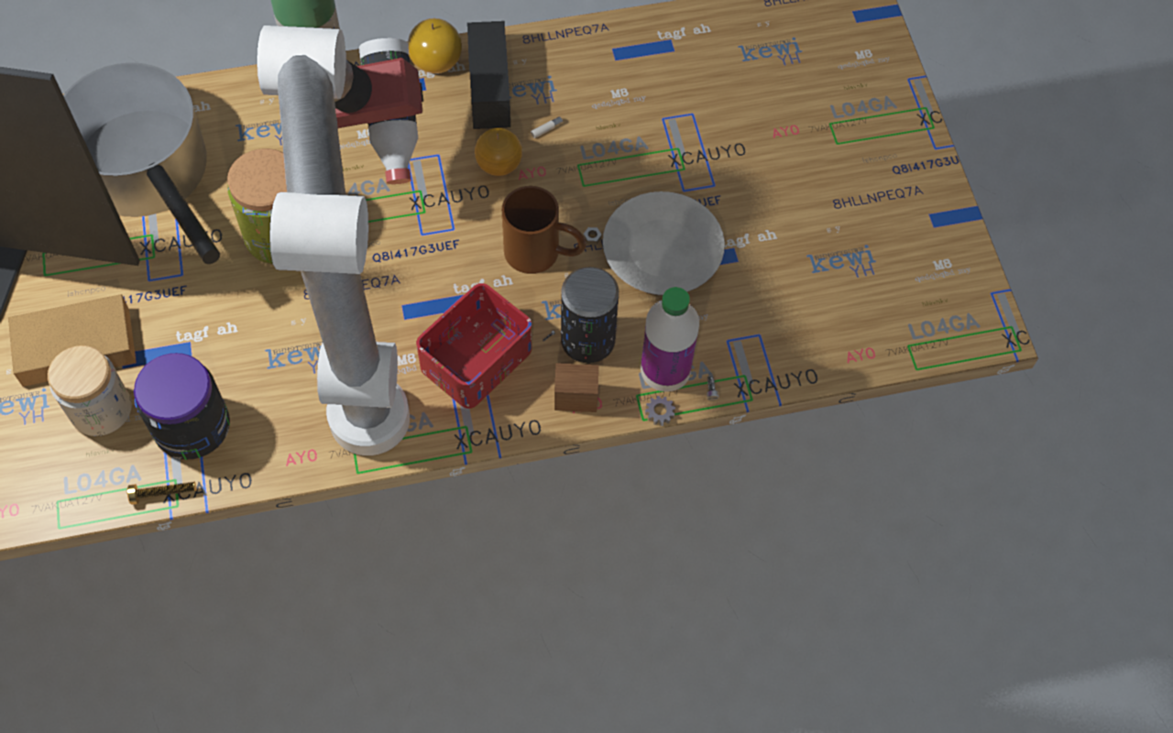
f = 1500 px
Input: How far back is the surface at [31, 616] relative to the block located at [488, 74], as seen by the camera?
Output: About 0.39 m
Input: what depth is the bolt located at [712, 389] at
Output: About 1.77 m
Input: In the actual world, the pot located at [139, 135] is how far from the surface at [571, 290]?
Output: About 0.64 m
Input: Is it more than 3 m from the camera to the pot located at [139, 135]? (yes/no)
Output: No
